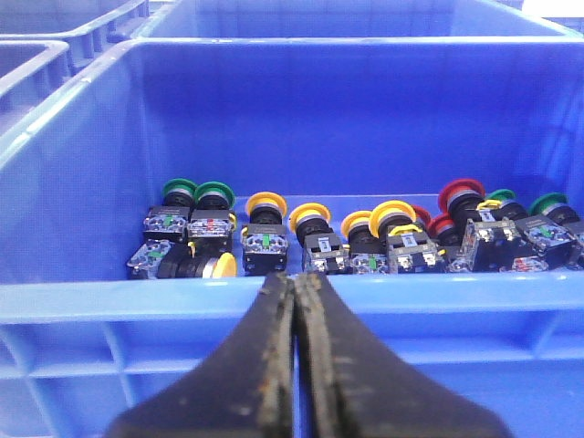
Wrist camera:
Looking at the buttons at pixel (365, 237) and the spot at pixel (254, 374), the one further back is the buttons at pixel (365, 237).
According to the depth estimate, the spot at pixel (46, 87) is 34.6 centimetres from the camera.
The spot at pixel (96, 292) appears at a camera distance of 13.2 centimetres.
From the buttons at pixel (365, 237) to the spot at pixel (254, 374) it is 31.4 centimetres.
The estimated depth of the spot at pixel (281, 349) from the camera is 7.6 centimetres.
